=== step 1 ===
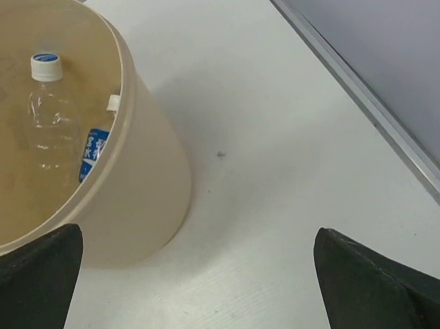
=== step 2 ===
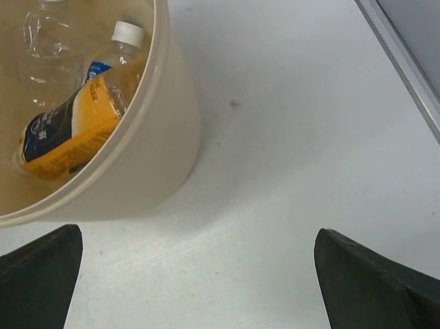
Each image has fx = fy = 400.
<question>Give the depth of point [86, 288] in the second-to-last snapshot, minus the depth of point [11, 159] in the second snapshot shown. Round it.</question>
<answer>8 cm</answer>
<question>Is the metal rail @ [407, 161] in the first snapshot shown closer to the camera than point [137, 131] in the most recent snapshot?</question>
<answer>no</answer>
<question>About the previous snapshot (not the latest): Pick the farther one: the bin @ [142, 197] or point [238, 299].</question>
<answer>point [238, 299]</answer>
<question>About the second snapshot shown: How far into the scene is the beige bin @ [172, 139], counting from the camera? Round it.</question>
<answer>32 cm</answer>
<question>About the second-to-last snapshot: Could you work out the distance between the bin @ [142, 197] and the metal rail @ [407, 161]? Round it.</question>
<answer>32 cm</answer>
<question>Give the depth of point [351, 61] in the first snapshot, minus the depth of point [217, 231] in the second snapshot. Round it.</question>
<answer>10 cm</answer>
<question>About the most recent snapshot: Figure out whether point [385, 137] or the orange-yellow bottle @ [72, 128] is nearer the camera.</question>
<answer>the orange-yellow bottle @ [72, 128]</answer>
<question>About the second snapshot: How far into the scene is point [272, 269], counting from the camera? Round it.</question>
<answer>43 cm</answer>
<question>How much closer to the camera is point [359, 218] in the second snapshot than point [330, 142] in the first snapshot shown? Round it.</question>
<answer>7 cm</answer>
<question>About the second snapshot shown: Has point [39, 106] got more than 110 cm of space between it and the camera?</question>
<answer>no</answer>
